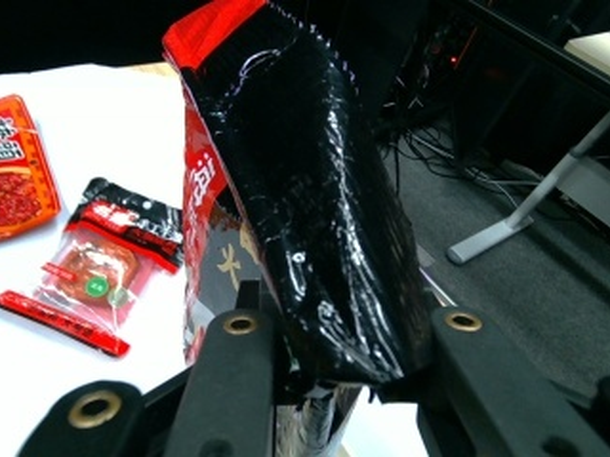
the camera and the spot at column 46, row 212 less than 0.8 m apart? Reply YES or NO. -> YES
Which of the spot at column 27, row 231 and the spot at column 496, row 183 is at the greater distance from the camera? -> the spot at column 496, row 183
How far away from the viewer does the spot at column 538, row 221 sit? (in meters) -> 1.77 m
In this image, which is closer: the spot at column 593, row 155 or the spot at column 471, row 56? -> the spot at column 593, row 155
depth of the spot at column 239, row 368
(in meters) -> 0.06 m
